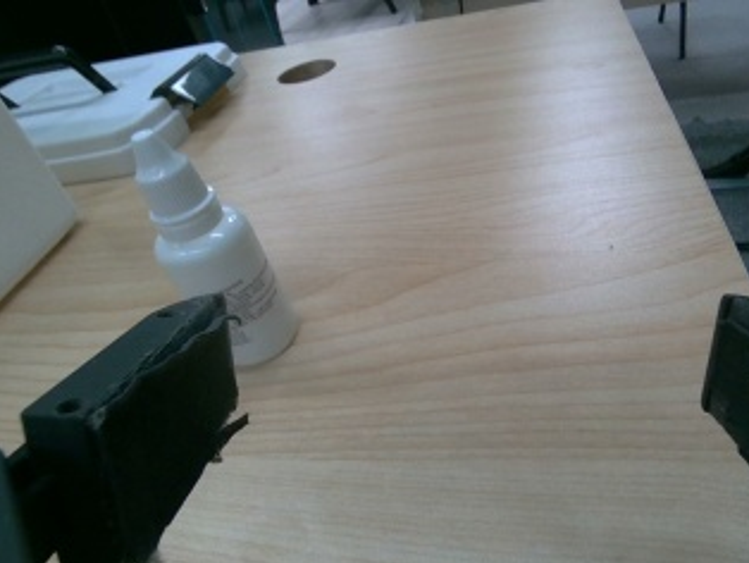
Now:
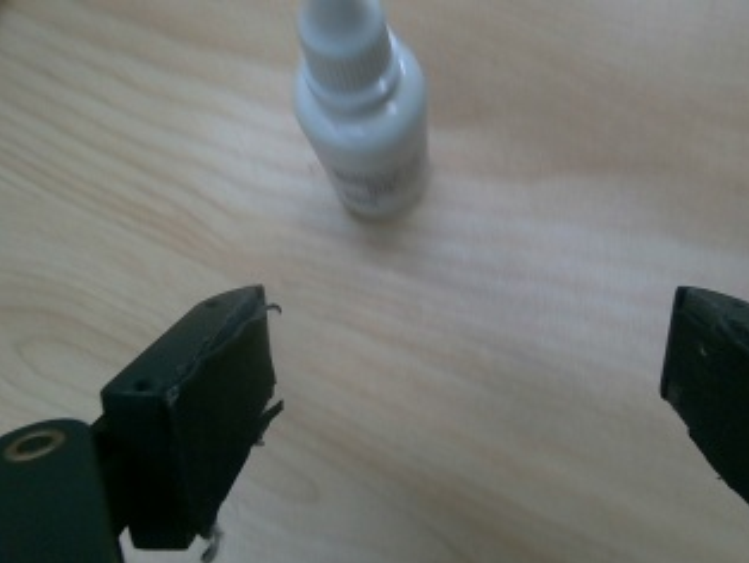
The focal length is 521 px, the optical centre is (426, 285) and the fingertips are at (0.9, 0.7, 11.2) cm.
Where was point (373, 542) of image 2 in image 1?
out of view
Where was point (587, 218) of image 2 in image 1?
[433, 311]
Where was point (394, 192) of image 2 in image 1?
[258, 322]
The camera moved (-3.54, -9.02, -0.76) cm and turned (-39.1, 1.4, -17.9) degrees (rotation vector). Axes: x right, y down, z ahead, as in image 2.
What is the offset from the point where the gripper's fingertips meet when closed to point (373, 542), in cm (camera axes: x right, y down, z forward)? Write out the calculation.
In image 1: out of view, so can't triangulate
Estimated depth ≈ 14.6 cm
Right of the camera = (x − centre x) × depth ÷ focal length = (373 − 426) × 14.6 ÷ 521 = -1.5 cm
Down from the camera = (y − centre y) × depth ÷ focal length = (542 − 285) × 14.6 ÷ 521 = 7.2 cm
Offset = (right, down, depth) − fingertips = (-1.5, 7.2, 14.6) − (0.9, 0.7, 11.2) = (-2.4, 6.5, 3.4) cm
Between the fingers? no
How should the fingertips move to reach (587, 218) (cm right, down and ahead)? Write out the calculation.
In image 1: (433, 311)
Lens distortion: small
Without the rotation = (433, 311) rotated by (39.1, -1.4, 17.9) degrees = (476, -90)
Shift in y = -90 − 218 = -308 px
Pixels from centre = -90 − 285 = -375 px
Depth = (focal length × move down − pixels from centre × move ahead) ÷ shift = (521 × (-9.02) − (-375) × (-0.76)) ÷ (-308) = (-4699.42 − 285) ÷ (-308) = -4984.42 ÷ (-308) = 16.2 cm
Right of the camera = (x − centre x) × depth ÷ focal length = (587 − 426) × 16.2 ÷ 521 = 5.0 cm
Down from the camera = (y − centre y) × depth ÷ focal length = (218 − 285) × 16.2 ÷ 521 = -2.1 cm
Offset = (right, down, depth) − fingertips = (5.0, -2.1, 16.2) − (0.9, 0.7, 11.2) = (4.1, -2.8, 5.0) cm
Between the fingers? no
